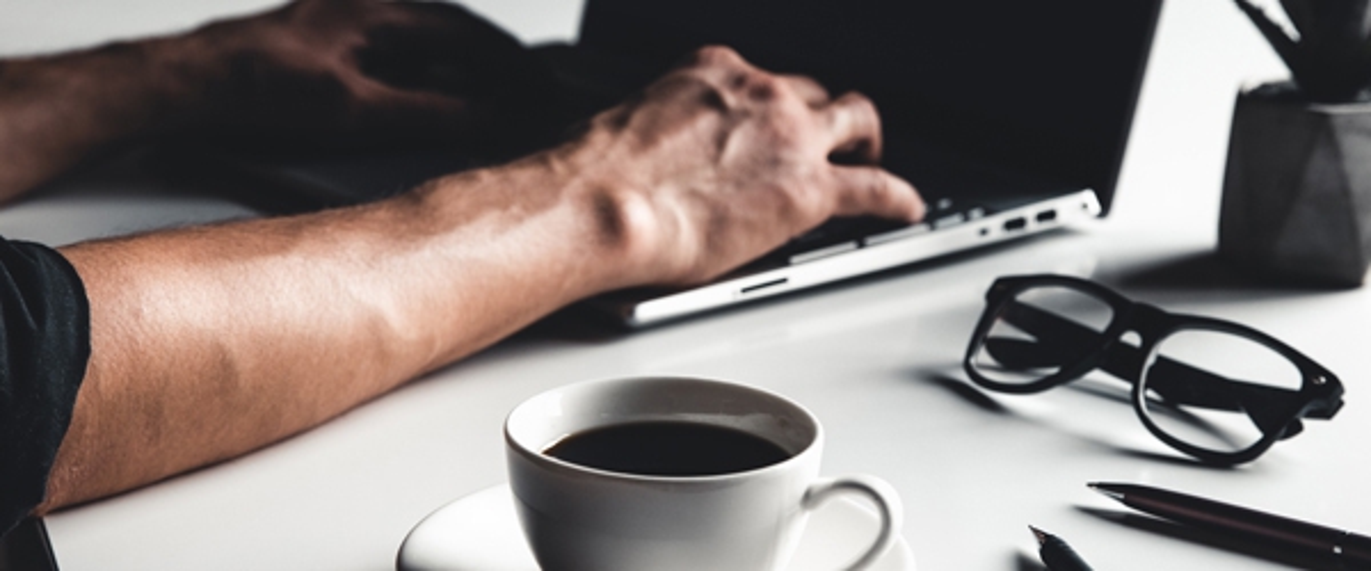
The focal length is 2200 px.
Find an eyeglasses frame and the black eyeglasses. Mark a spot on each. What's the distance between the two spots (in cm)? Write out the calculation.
Eyeglasses frame: at (1150, 339), depth: about 81.0 cm
Black eyeglasses: at (1150, 355), depth: about 80.4 cm
Gap in the image plane: about 0.6 cm
Depth gap = 81.0 - 80.4 = 0.6 cm
Total distance = sqrt(gap in the image plane^2 + depth gap^2) = sqrt(0.6^2 + 0.6^2) = 0.8 cm
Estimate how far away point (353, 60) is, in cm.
108.5
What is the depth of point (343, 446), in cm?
76.6
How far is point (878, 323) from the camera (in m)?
0.881
